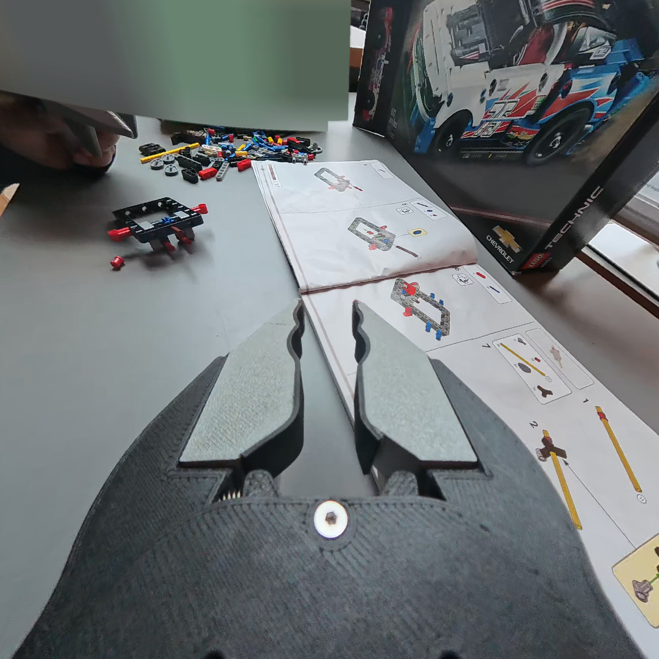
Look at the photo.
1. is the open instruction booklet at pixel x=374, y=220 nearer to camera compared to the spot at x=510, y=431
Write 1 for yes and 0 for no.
0
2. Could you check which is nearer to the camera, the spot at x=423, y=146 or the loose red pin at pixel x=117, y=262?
The loose red pin at pixel x=117, y=262.
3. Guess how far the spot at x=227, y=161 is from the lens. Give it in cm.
37.4cm.
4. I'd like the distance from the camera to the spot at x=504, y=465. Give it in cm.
6.3cm.
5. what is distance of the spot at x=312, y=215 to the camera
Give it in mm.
316mm.
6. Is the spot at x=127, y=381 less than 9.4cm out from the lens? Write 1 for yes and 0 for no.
0
